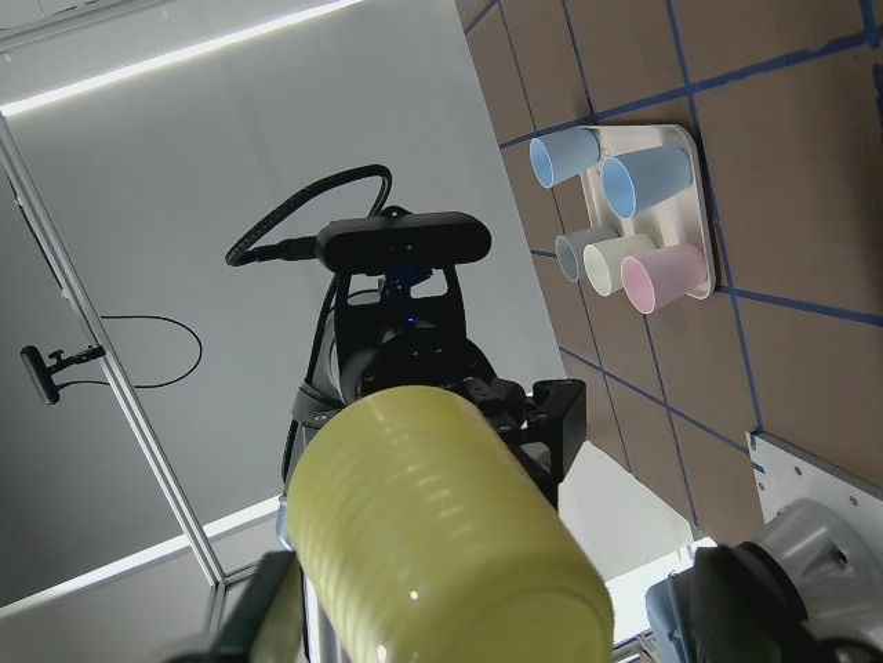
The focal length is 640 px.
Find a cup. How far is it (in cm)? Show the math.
Pixel: (642, 178)
Edge pixels: (606, 194), (686, 154)
Apparent size = sqrt((686 - 606)^2 + (194 - 154)^2) = 89 px
Actual size ≈ 10.3 cm
Depth = focal length * actual size / apparent size = 640 * 10.3 / 89 = 74.1 cm
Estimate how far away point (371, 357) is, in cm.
29.9
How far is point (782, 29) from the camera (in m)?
0.547
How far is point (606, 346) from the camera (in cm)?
123.5
